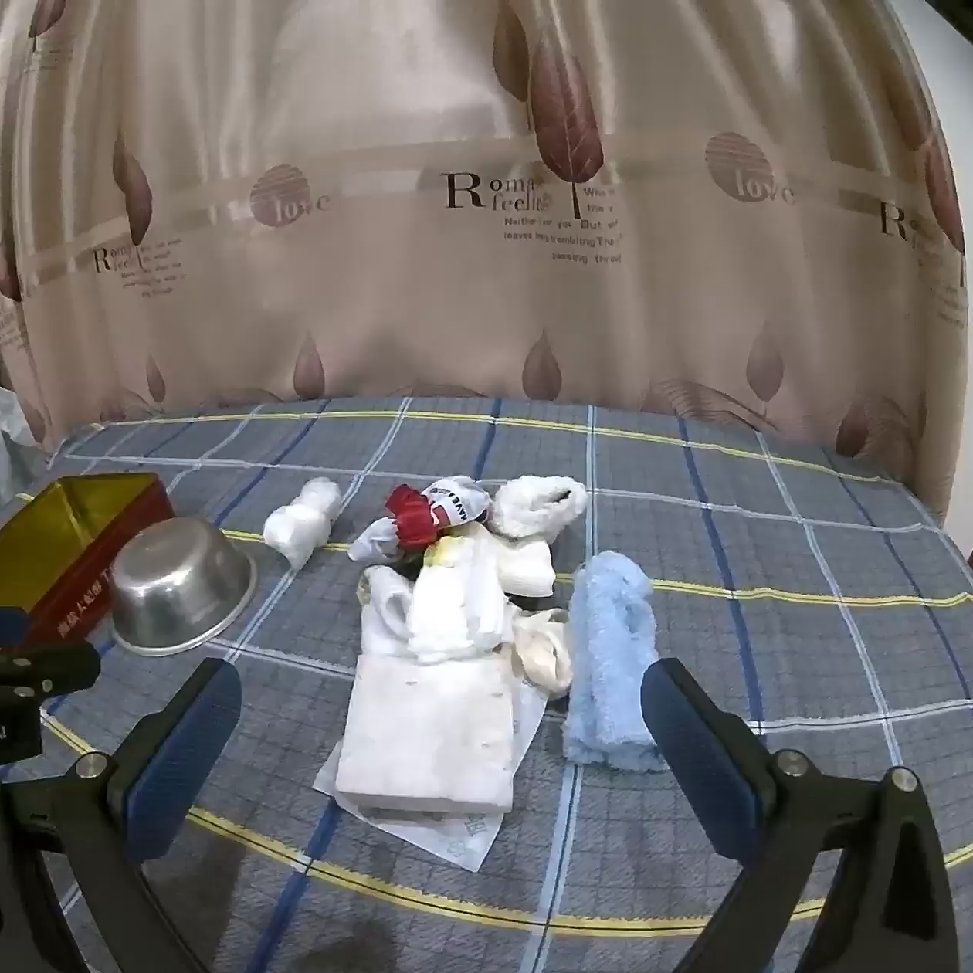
Left or right: which way does the red scrunchie near (414, 516) travel to reach the rolled light-blue towel near (611, 657) in this shot? Answer: Right
The white foam block near (429, 734) doesn't move. Which direction in the frame, up or down, does the red scrunchie near (414, 516) have to travel to reach it? Answer: Down
From the camera's point of view, does the white foam block near (429, 734) need to move closer or farther to get to the separate white roll near (302, 522)? Answer: Farther
Does the separate white roll near (302, 522) have a width smaller than 2.4 cm? Reply YES or NO. Answer: NO
Which horizontal direction in the frame leads the rolled light-blue towel near (611, 657) to the white foam block near (429, 734)? Answer: Left
How must the separate white roll near (302, 522) translate in the camera frame (left/right, up/down, forward/back) to arrive where the rolled light-blue towel near (611, 657) is? Answer: Right by 17.7 cm; down by 6.2 cm; back by 13.0 cm
Which direction, right or left, would a robot push the red scrunchie near (414, 516) to get it to the upturned steel bowl near (182, 588)? Answer: Left
Look at the upturned steel bowl near (182, 588). Is the white foam block near (429, 734) farther from the camera than that, or closer? Answer: Closer
